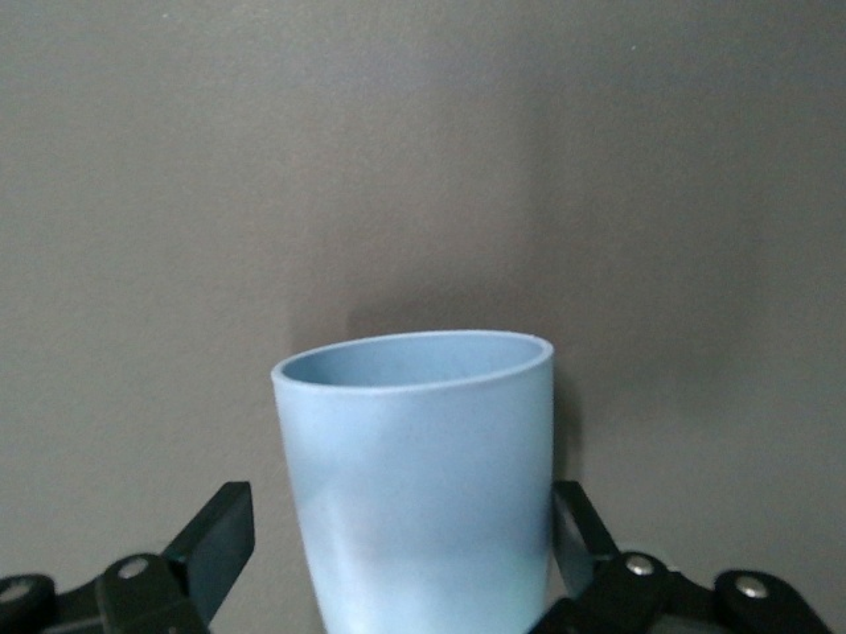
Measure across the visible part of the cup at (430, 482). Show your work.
Real span ≈ 7.0 cm
Edges: (291, 482), (550, 482)
Span in the image = 550 - 291 = 259 px
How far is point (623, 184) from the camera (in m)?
0.181
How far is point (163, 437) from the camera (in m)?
0.194
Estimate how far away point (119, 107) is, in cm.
19.2
